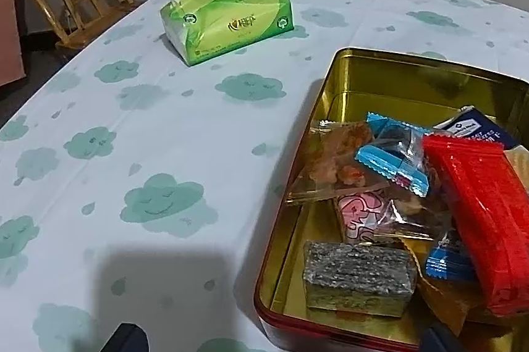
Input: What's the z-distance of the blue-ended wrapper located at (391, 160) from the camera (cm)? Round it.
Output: ~20 centimeters
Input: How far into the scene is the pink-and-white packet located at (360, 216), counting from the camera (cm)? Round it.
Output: ~23 centimeters
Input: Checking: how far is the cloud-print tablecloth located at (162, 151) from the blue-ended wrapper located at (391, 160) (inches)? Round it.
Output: ~8 inches
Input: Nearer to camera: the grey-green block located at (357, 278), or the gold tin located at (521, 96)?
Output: The grey-green block
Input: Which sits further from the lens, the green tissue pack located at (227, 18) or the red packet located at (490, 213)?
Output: The green tissue pack
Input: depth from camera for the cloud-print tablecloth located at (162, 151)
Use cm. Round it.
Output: ~31 centimeters
